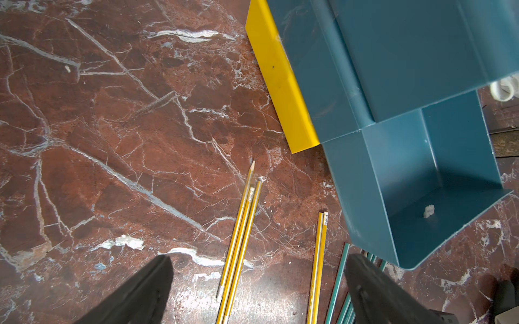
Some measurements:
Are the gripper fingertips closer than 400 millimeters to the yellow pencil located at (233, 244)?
yes
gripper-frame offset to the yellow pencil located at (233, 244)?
left: 34 millimeters, then down: 118 millimeters, then forward: 111 millimeters
